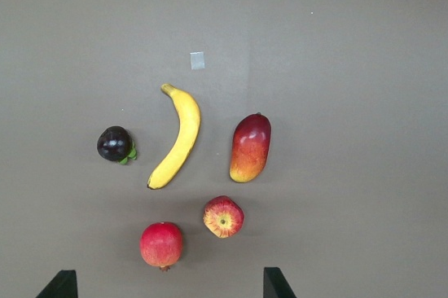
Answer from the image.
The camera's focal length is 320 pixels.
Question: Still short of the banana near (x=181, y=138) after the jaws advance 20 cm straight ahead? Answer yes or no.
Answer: yes

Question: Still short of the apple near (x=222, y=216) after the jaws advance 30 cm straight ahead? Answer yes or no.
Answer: yes

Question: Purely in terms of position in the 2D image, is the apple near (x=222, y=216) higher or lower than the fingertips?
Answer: higher

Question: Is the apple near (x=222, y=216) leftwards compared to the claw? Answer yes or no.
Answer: no

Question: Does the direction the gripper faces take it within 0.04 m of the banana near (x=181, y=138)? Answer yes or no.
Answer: no

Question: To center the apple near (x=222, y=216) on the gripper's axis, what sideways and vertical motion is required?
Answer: 6.1 cm to the right and 7.2 cm down

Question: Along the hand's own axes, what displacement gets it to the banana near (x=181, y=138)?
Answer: 1.0 cm to the left, 6.0 cm up and 39.0 cm forward

